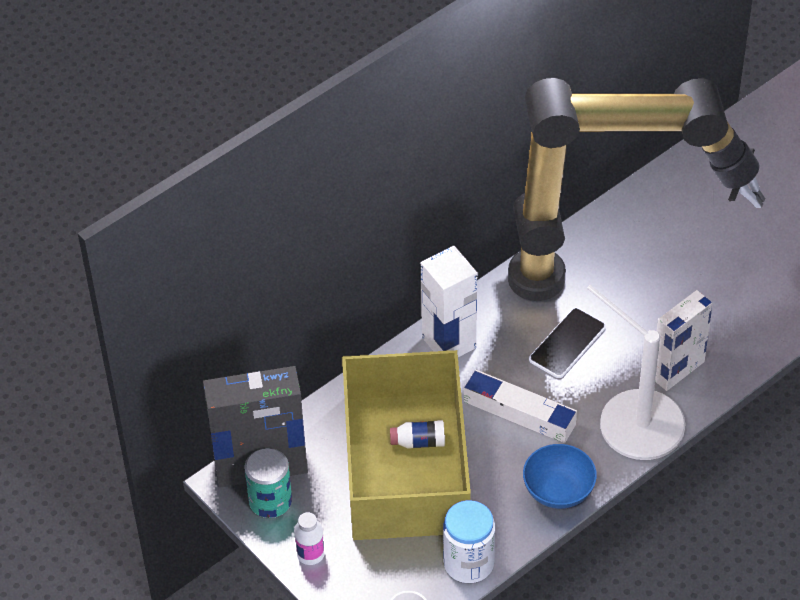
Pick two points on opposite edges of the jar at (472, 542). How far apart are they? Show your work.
Real size ≈ 8.3 cm
Edge pixels: (443, 542), (494, 542)
Size in pixels = 494 − 443 = 51 px
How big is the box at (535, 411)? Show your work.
Real size ≈ 20.4 cm
Edge pixels: (466, 384), (573, 427)
Size in pixels = √((573 − 466)² + (427 − 384)²) = 115 px
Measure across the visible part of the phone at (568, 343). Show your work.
Real size ≈ 7.0 cm
Edge pixels: (553, 330), (581, 355)
Size in pixels = √((581 − 553)² + (355 − 330)²) = 38 px
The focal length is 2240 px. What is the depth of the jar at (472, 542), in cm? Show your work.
Depth = focal length × real size / size in pixels = 2240 × 8.3 / 51 = 364.5 cm
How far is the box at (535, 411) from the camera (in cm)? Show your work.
Depth = focal length × real size / size in pixels = 2240 × 20.4 / 115 = 397.4 cm
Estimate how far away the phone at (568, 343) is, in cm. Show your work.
Depth = focal length × real size / size in pixels = 2240 × 7.0 / 38 = 412.6 cm
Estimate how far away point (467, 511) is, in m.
3.658
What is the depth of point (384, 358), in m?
3.881
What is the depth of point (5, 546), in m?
4.511
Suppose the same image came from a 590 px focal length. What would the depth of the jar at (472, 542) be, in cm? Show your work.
Depth = focal length × real size / size in pixels = 590 × 8.3 / 51 = 96.0 cm
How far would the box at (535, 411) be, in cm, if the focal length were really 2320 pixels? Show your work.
Depth = focal length × real size / size in pixels = 2320 × 20.4 / 115 = 411.5 cm
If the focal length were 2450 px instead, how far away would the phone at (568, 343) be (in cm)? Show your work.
Depth = focal length × real size / size in pixels = 2450 × 7.0 / 38 = 451.3 cm
